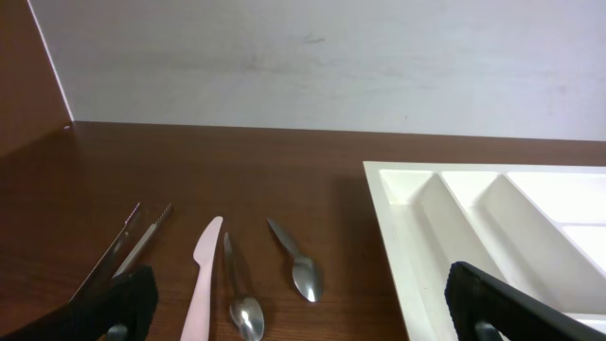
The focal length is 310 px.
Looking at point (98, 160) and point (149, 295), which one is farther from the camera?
point (98, 160)

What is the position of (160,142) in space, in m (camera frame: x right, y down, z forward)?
(-0.265, -0.053, 0.565)

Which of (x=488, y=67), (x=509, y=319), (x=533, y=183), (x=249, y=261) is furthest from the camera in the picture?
(x=488, y=67)

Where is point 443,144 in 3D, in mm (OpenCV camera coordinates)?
(259, -50, 570)

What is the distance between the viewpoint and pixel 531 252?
321 millimetres

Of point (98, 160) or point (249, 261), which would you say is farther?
point (98, 160)

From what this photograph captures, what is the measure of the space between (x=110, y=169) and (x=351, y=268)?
403mm

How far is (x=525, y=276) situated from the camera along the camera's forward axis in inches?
12.16

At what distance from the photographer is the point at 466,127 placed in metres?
0.60

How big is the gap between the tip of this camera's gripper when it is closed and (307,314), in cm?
19.8

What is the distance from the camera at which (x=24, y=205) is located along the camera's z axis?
1.309 feet

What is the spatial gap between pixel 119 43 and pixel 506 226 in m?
0.69

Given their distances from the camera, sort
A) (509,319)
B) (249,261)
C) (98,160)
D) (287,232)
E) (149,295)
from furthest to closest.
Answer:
(98,160)
(287,232)
(249,261)
(149,295)
(509,319)

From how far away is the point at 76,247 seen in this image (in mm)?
336

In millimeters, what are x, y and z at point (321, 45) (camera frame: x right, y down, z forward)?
(30, -221, 542)

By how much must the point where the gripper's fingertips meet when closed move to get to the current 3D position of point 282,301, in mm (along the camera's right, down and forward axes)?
(-19, 86, 186)

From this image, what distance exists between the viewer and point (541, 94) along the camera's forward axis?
1.823ft

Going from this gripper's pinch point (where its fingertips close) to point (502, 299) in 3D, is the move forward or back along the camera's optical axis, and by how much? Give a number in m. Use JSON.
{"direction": "back", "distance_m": 0.025}

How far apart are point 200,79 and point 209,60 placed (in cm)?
4.2

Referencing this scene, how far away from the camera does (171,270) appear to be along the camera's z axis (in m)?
0.31

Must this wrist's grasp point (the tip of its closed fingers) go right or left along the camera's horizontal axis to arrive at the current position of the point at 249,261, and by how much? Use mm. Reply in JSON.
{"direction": "left", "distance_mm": 56}

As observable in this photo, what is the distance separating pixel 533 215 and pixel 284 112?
432 mm

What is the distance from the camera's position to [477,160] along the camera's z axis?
20.39 inches

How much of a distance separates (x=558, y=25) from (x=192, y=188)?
0.64 meters

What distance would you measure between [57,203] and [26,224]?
0.04 metres

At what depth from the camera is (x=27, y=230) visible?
35.8 centimetres

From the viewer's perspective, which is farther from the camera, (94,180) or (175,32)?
(175,32)
